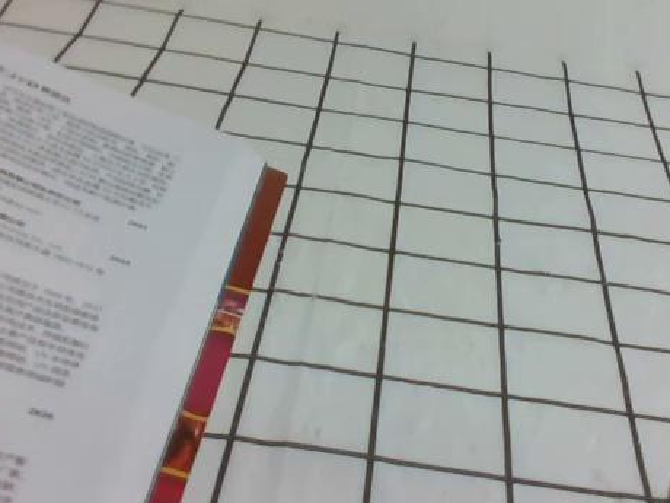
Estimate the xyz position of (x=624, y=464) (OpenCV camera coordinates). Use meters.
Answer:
(0.104, 0.077, 0.311)

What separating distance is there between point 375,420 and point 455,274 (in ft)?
0.32

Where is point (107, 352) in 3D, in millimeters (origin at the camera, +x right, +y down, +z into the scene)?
(-78, 35, 307)

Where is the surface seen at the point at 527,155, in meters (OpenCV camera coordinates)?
(0.104, -0.052, 0.475)

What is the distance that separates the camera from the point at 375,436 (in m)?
0.31

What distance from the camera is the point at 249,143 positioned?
0.45 m

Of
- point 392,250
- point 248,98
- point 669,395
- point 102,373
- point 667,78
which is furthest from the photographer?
point 667,78

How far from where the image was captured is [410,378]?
33.3cm

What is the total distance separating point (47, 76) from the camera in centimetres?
45.9

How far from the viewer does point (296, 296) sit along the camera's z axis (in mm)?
363

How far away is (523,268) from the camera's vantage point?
0.40 metres

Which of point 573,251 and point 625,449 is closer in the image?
point 625,449

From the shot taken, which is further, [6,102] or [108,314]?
[6,102]

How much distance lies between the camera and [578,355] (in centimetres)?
35.4

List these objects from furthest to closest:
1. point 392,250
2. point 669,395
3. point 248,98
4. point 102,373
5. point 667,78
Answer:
1. point 667,78
2. point 248,98
3. point 392,250
4. point 669,395
5. point 102,373

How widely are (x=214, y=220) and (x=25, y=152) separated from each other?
93mm

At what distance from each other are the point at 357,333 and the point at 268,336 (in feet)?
0.12

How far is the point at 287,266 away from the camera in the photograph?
37.7 centimetres

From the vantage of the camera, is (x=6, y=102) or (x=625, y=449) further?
(x=6, y=102)

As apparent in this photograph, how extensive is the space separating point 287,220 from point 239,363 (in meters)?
0.10

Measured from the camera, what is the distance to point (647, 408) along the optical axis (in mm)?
334

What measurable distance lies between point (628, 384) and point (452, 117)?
8.14 inches

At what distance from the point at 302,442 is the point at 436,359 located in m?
0.07
